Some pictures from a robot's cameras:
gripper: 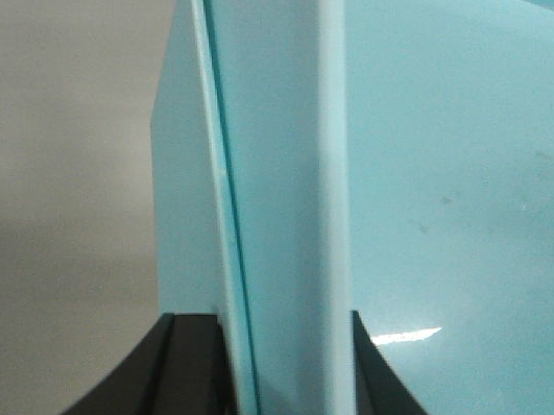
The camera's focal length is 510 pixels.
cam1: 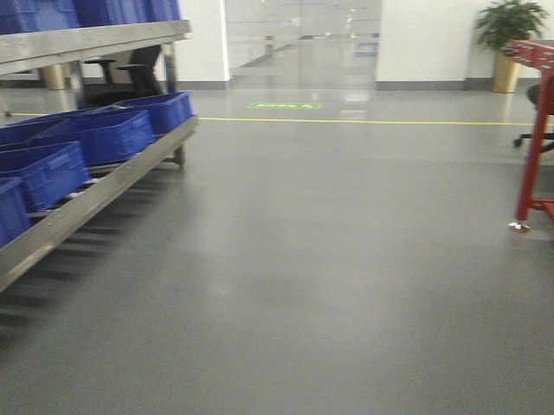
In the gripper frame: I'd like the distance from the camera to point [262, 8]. That's 97 millimetres.
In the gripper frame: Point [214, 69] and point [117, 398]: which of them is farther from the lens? Point [214, 69] is deeper.
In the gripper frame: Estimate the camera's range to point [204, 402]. It's roughly 80 millimetres from the lens.
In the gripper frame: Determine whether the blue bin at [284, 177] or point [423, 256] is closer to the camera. The blue bin at [284, 177], it seems.
